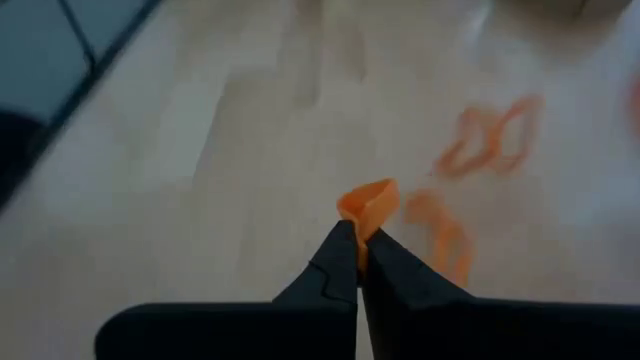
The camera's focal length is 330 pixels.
Query: Say which is nearer to the lens: point (27, 203) or point (70, 309). Reply in plain English.
Result: The closer one is point (70, 309).
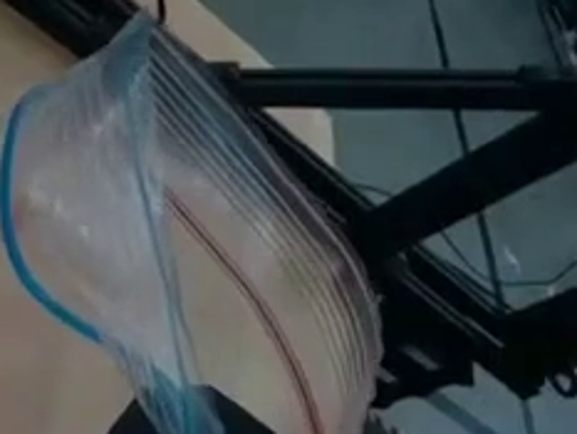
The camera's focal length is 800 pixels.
Query: Say which is nearer to the lens: point (355, 221) or point (494, 53). Reply in plain English.
Result: The closer one is point (355, 221).
